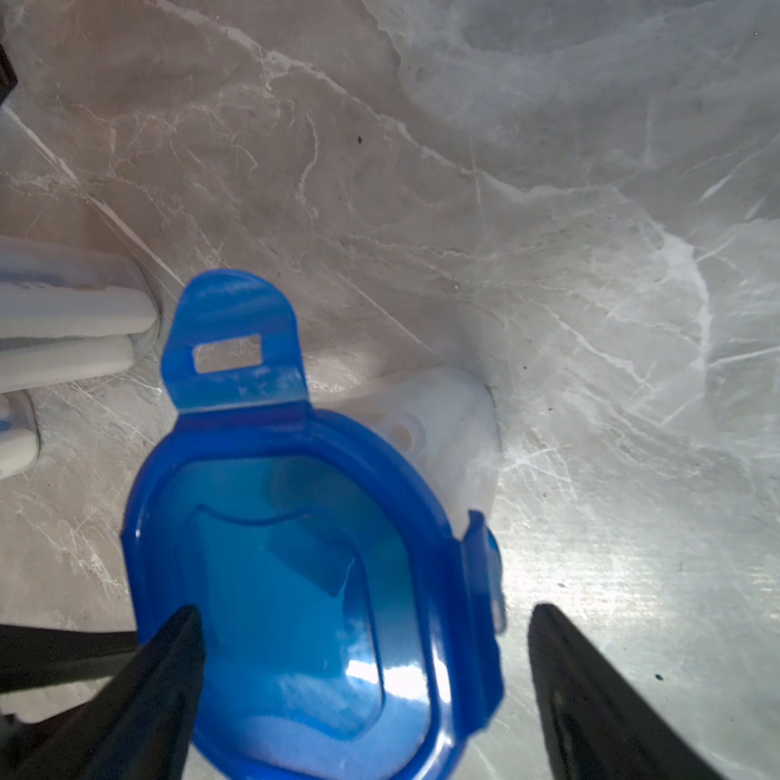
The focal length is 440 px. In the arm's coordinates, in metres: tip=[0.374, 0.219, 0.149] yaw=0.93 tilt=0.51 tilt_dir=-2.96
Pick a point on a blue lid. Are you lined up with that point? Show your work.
Blue lid: at (331, 688)
Spot straight below the gripper: (370, 628)
Offset right in the picture ~ -0.007 m
Offset up in the picture ~ -0.012 m
Picture right, in the arm's axes = (cos(yaw), sin(yaw)) = (cos(0.93), sin(0.93)) = (0.598, 0.802)
Picture up, in the arm's axes = (-sin(yaw), cos(yaw)) = (-0.802, 0.598)
Move = offset right * picture right + offset up * picture up = -0.007 * (0.598, 0.802) + (-0.012) * (-0.802, 0.598) = (0.005, -0.013) m
New position = tip + move = (0.374, 0.219) + (0.005, -0.013) = (0.379, 0.206) m
Length of the move = sqrt(0.005**2 + (-0.013)**2) = 0.014 m
Lined up (within 0.02 m)? 0.014 < 0.02, so yes
